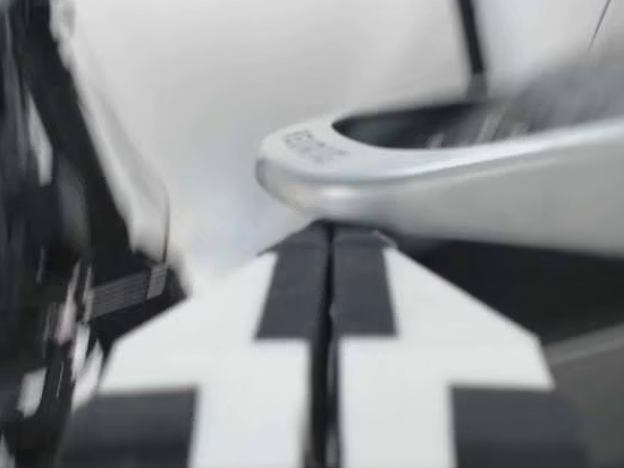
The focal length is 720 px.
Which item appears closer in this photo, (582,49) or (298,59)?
(582,49)

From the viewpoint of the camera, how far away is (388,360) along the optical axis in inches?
2.77

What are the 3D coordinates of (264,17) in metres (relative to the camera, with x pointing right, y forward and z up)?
(-0.056, 0.858, 0.257)

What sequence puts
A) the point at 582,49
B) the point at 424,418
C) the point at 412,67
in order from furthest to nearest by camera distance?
1. the point at 412,67
2. the point at 582,49
3. the point at 424,418

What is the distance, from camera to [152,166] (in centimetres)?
93.1

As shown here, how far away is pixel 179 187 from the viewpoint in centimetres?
93.7

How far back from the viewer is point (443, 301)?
83mm

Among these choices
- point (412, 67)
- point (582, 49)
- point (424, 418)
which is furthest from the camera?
point (412, 67)

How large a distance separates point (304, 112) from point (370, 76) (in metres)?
0.09

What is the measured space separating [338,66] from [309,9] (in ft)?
0.24

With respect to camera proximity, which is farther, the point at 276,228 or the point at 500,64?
the point at 276,228

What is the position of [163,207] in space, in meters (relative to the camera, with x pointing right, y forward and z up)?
(-0.193, 0.944, 0.034)

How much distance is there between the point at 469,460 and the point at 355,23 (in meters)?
0.82

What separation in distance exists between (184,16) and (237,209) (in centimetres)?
24.5

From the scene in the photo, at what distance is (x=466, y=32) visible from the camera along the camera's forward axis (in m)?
0.72

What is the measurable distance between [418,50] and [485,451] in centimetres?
80.8

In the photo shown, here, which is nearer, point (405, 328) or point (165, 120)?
point (405, 328)

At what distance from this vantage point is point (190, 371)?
69 millimetres

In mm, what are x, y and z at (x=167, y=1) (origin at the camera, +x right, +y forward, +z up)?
(-172, 863, 277)

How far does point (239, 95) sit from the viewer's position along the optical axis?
0.89 meters

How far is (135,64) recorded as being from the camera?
88.6 centimetres

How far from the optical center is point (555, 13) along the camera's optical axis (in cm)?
61.2

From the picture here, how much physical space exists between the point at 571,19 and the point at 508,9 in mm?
88
